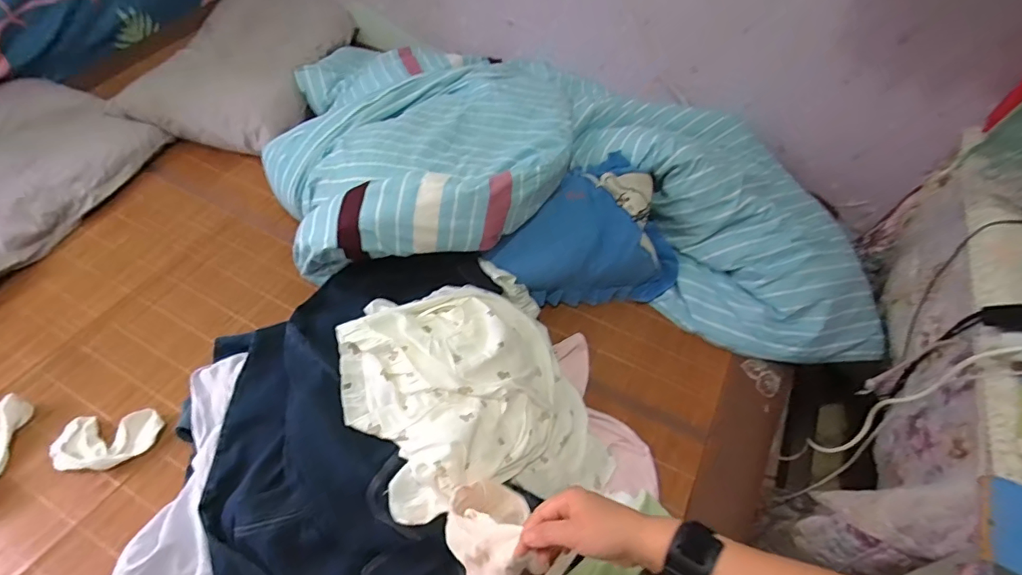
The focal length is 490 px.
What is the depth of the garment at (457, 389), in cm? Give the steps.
Edge pixels: (344, 422), (567, 379)
True span ≈ 37.4 cm
Apparent span = √((567 - 344)² + (422 - 379)²) = 227 px
Depth = focal length · true span / apparent span = 490 · 37.4 / 227 = 80.7 cm
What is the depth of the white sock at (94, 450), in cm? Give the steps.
Edge pixels: (49, 449), (158, 435)
True span ≈ 17.7 cm
Apparent span = √((158 - 49)² + (449 - 435)²) = 110 px
Depth = focal length · true span / apparent span = 490 · 17.7 / 110 = 78.8 cm
